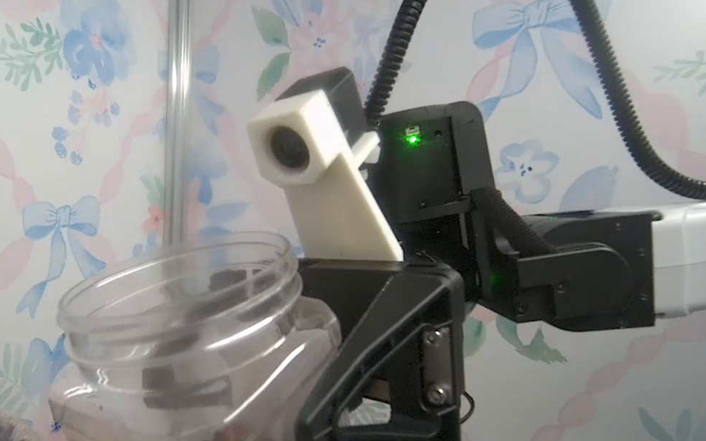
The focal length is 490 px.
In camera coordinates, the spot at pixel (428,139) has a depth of 283 mm.
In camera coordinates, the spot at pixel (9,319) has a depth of 565 mm.
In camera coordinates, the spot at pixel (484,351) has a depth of 736 mm.
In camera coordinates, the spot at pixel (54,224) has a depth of 636 mm.
